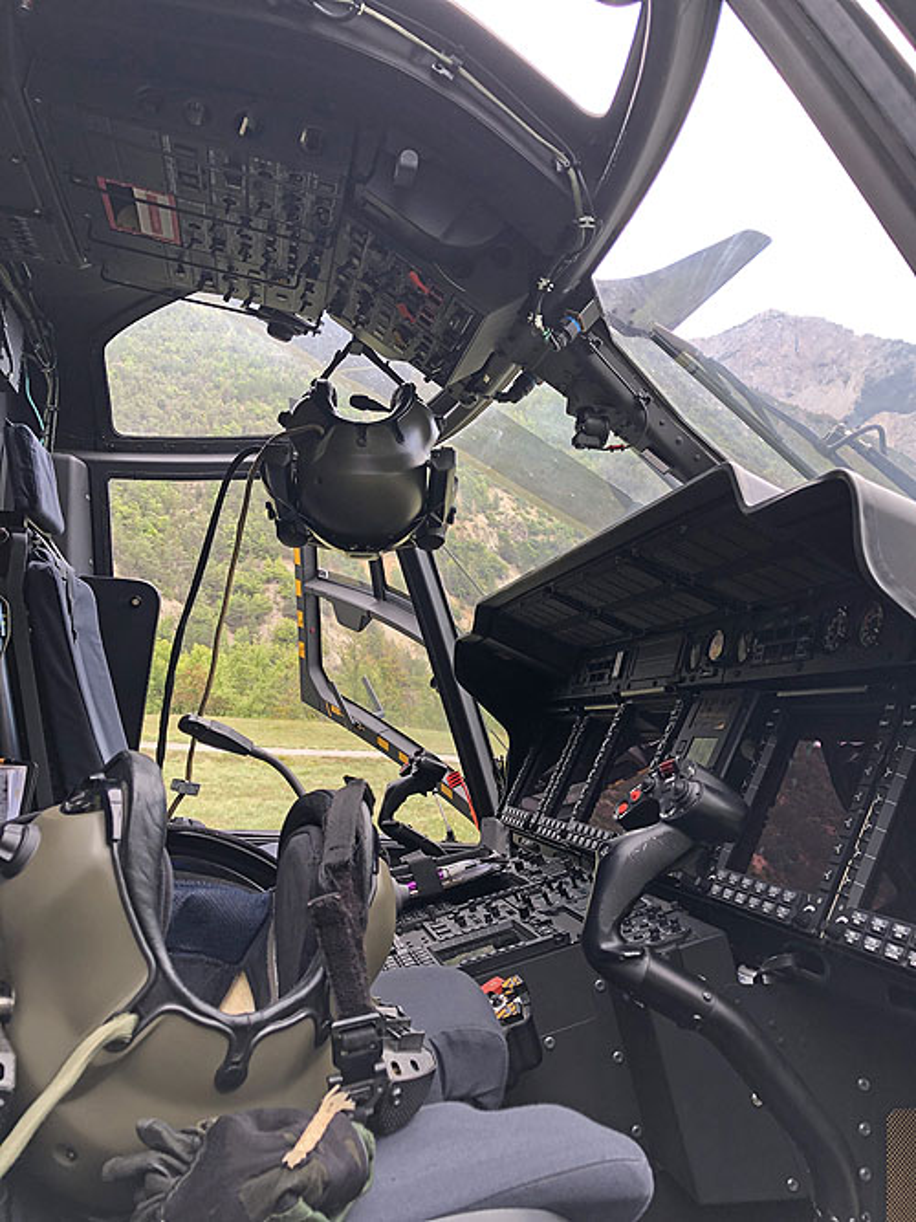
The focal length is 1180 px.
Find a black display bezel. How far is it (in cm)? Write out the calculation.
Location: (761, 797)
Endpoints: (757, 915), (847, 695)
Span in the image = √((847 - 757)² + (915 - 695)²) = 238 px
True span ≈ 26.2 cm
Depth = focal length · true span / span in the image = 1180 · 26.2 / 238 = 129.9 cm
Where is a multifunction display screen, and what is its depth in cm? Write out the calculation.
Location: (810, 805)
Endpoints: (777, 883), (841, 730)
Span in the image = √((841 - 777)² + (883 - 730)²) = 166 px
True span ≈ 18.5 cm
Depth = focal length · true span / span in the image = 1180 · 18.5 / 166 = 131.5 cm
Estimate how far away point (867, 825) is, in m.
1.192
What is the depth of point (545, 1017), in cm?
121.2
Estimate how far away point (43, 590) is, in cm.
157.4
